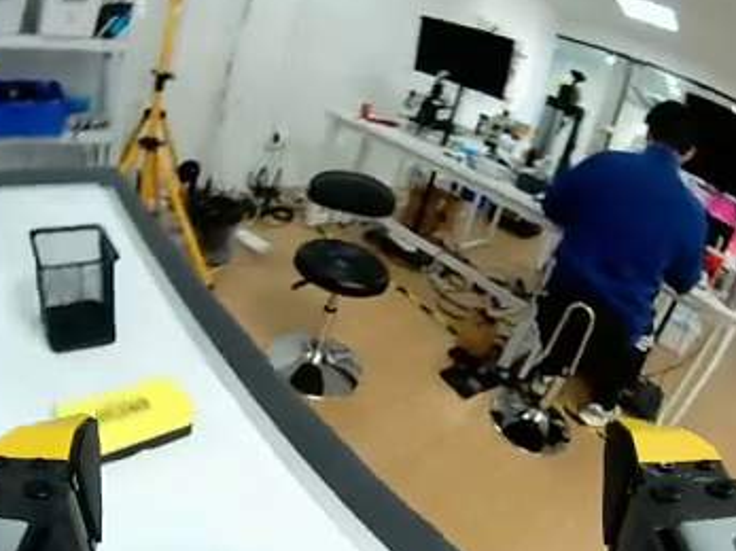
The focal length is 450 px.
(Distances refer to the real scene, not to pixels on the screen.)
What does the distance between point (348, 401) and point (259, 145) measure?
6.528 ft

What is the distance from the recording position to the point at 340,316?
80.34 inches

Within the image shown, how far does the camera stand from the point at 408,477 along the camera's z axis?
1.313m

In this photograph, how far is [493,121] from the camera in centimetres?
255.1

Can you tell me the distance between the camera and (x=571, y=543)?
1155 millimetres

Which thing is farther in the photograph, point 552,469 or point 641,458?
point 552,469

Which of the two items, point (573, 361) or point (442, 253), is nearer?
point (573, 361)

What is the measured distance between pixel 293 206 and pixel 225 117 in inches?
29.05

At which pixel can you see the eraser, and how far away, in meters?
(126,418), 0.290 meters

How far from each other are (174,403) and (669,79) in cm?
612.0

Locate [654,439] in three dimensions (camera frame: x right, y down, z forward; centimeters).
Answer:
(6.1, 3.7, 7.7)

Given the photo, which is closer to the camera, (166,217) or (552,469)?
(552,469)

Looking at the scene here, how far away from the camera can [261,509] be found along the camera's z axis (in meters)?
0.290

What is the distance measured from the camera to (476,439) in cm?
153.1

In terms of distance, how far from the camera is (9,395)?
0.278 m

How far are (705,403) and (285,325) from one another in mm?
2559

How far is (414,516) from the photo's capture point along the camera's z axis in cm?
32.5

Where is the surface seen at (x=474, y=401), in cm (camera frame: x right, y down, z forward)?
(42.9, 51.6, 173.3)
